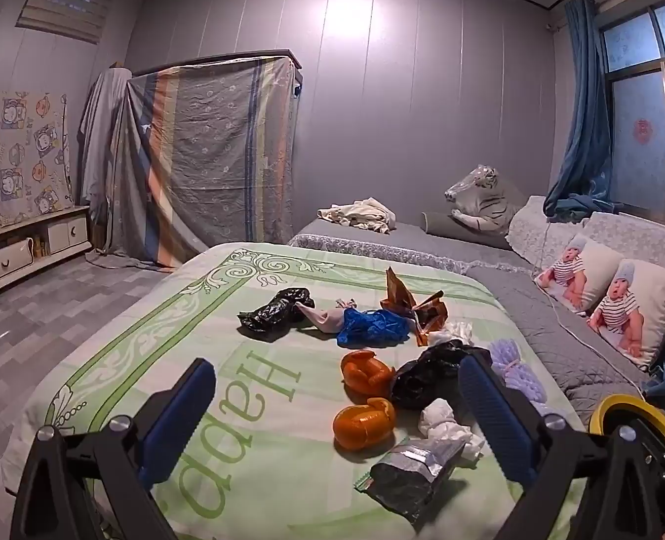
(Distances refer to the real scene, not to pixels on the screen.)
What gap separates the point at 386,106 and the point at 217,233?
5.444 ft

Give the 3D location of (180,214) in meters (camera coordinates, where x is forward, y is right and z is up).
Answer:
(2.083, -1.154, 0.425)

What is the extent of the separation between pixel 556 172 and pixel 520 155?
37.8 centimetres

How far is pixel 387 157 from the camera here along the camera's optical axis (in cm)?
231.4

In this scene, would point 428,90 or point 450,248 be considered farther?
point 428,90

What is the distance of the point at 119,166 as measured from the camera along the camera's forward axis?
2030 millimetres

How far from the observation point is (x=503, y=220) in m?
2.08

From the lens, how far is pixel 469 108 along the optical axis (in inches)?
82.27

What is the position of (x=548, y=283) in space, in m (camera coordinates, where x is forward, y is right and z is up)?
(1.197, 1.040, -0.062)

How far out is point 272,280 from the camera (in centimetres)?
62.0

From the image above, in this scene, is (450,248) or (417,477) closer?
(417,477)

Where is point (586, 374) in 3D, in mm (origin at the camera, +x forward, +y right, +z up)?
(560, 677, -276)

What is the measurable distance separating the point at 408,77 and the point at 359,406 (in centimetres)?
256.7

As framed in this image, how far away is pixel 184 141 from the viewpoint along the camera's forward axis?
1.93 meters

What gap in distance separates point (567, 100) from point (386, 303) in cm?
275.9

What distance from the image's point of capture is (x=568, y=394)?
1.776 feet

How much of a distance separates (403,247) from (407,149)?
1.10 metres

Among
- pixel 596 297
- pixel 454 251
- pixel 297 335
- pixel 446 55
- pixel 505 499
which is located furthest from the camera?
pixel 446 55

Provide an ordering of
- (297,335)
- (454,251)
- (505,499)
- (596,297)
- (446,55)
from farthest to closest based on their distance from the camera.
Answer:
(446,55) > (454,251) > (596,297) > (297,335) > (505,499)

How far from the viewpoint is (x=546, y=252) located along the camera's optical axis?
1.58 m

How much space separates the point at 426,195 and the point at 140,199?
2.37 meters

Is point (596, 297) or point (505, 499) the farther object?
point (596, 297)

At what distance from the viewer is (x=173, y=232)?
6.900 feet
